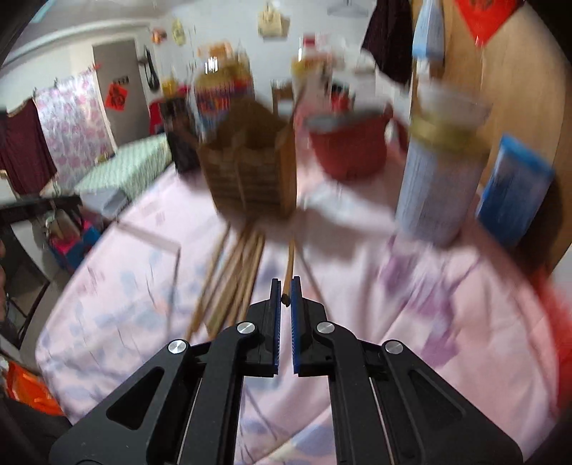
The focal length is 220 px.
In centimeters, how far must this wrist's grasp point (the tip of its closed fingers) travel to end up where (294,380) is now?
12.9

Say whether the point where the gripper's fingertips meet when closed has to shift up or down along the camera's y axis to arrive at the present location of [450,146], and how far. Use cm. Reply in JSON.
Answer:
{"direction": "up", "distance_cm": 13.6}

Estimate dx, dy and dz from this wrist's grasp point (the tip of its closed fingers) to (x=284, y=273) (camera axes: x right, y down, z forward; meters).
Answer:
(-0.004, 0.023, 0.159)

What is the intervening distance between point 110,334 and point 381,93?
2.41 metres

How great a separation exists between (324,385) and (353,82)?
256.9cm

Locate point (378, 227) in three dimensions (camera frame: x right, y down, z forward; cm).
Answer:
(15.0, -0.2, 33.5)

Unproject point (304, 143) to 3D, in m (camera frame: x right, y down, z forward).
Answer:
(0.047, -0.224, 0.548)

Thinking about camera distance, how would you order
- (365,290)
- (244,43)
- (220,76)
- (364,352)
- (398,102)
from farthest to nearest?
(244,43)
(398,102)
(220,76)
(365,290)
(364,352)

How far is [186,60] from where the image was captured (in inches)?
77.43

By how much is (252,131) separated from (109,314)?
373mm

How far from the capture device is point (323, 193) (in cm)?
41.8

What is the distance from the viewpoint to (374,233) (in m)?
0.33

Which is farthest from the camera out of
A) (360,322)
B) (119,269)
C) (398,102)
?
(398,102)

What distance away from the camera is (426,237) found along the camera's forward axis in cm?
28.9

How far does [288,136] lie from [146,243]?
317mm

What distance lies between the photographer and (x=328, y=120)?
37.0cm

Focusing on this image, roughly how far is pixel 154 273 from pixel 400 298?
35.8 cm

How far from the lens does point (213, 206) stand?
420 millimetres

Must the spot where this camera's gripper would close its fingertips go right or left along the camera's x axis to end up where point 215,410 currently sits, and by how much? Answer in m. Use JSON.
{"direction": "left", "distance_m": 0.020}

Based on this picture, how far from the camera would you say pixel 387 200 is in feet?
1.25

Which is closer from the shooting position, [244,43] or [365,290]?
[365,290]

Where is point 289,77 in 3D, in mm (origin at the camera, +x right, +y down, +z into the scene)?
(29, -1692, 2035)

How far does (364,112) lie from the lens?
35.7 cm

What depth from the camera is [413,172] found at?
27.0 cm

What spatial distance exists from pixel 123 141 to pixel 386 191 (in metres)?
3.00

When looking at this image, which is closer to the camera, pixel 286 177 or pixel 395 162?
pixel 286 177

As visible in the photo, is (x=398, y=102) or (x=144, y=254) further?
(x=398, y=102)
